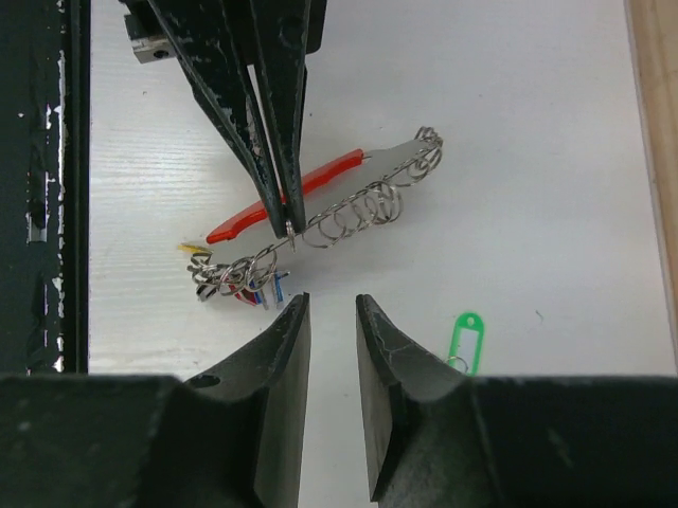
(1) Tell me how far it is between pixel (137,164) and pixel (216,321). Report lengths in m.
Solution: It's about 0.112 metres.
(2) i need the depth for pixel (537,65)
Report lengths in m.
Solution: It's roughly 0.310 metres from the lens.
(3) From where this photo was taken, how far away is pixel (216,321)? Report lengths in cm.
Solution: It's about 26.4 centimetres away.
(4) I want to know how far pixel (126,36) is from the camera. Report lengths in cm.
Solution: It's roughly 26.6 centimetres from the lens.
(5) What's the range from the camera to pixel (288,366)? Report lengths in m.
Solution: It's 0.082 metres away.
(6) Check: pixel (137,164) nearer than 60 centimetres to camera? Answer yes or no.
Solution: yes
